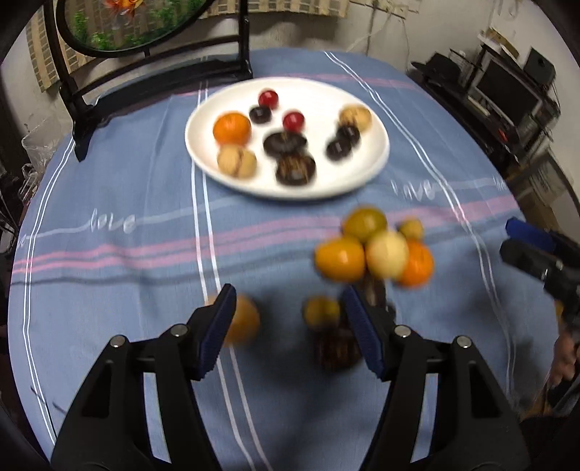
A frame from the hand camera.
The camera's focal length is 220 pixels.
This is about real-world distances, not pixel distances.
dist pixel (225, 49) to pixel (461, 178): 100.6 cm.
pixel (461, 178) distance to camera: 26.3 cm.
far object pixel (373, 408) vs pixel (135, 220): Pixel (135, 220).
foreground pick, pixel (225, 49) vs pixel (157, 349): Pixel (157, 349).
